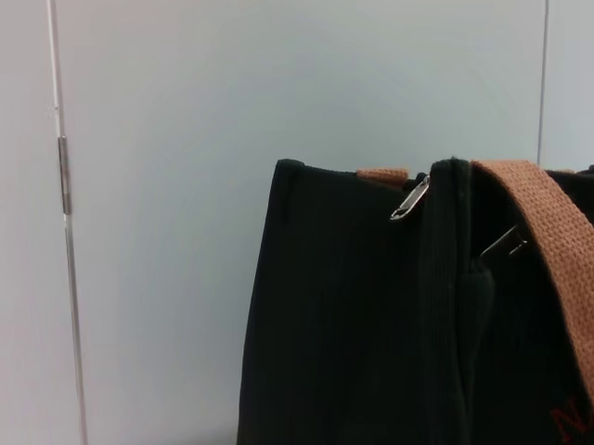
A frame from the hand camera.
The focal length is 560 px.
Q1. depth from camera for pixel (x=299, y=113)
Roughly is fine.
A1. Around 50 cm.

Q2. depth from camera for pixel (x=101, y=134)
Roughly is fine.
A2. Around 44 cm.

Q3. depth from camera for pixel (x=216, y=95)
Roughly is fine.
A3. Around 47 cm.

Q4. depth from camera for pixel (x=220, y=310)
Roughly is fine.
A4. Around 51 cm.

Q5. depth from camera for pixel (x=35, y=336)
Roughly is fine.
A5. Around 45 cm.

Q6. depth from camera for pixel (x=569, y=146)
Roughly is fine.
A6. Around 63 cm.

